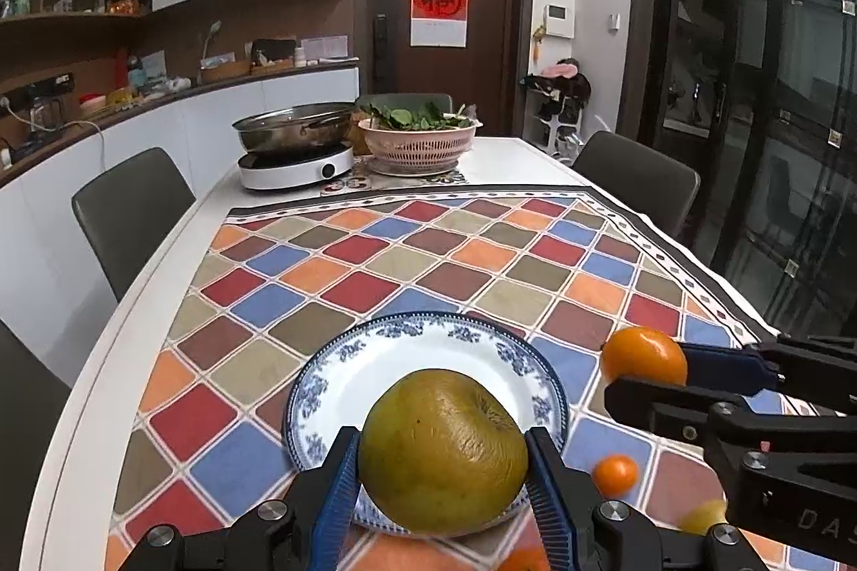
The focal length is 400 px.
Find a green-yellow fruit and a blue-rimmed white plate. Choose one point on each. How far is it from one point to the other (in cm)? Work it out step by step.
Green-yellow fruit: pixel (441, 456), depth ≈ 9.2 cm
Blue-rimmed white plate: pixel (334, 393), depth ≈ 31.2 cm
Difference in the image plane ≈ 8.9 cm
Depth difference = 31.2 - 9.2 = 22.0 cm
Straight-line distance = √(difference in the image plane² + depth difference²) = √(8.9² + 22.0²) = 23.7 cm
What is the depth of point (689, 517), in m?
0.204
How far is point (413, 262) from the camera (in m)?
0.487
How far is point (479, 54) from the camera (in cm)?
194.0
